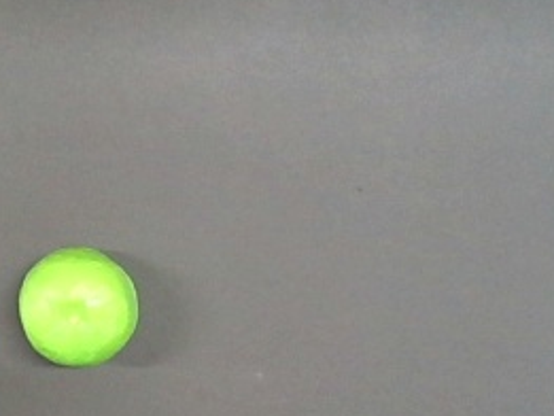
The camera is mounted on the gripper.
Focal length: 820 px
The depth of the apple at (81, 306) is 49 centimeters.
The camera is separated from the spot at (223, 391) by 58 centimeters.
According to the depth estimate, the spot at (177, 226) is 56 centimeters from the camera.
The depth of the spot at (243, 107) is 57 centimeters.
